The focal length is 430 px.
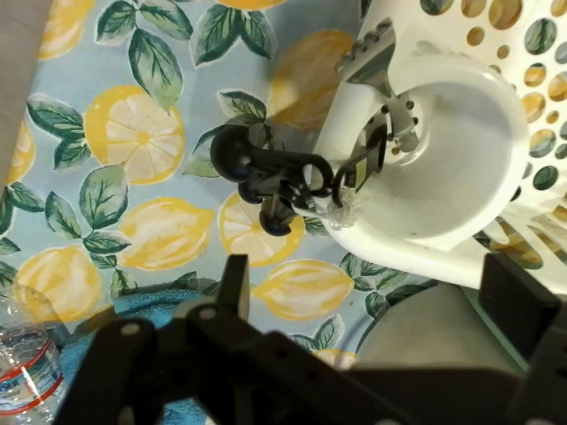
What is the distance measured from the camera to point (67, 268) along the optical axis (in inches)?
14.79

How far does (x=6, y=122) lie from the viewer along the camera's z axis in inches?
41.62

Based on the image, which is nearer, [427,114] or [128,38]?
[128,38]

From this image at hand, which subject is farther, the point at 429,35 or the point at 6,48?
the point at 6,48

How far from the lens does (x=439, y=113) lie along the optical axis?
12.41 inches

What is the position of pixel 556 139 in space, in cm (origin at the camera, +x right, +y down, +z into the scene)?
(22.2, -6.0, 35.1)

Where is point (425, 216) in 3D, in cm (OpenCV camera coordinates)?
(9.4, 0.3, 28.5)

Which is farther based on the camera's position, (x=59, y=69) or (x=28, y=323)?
(x=28, y=323)

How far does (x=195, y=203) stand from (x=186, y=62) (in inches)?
4.39

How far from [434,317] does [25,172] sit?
35.5 cm

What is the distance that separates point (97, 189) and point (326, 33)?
213 millimetres

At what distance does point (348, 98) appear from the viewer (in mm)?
219

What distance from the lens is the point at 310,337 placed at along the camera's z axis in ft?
1.427

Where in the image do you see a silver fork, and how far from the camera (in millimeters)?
(378, 68), 201 millimeters

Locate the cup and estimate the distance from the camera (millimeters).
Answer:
[455, 154], 299 millimeters

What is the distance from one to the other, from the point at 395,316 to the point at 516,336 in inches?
11.12

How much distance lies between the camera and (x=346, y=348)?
447 millimetres

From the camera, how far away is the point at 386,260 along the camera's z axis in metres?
0.265

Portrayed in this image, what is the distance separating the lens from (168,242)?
0.373 meters
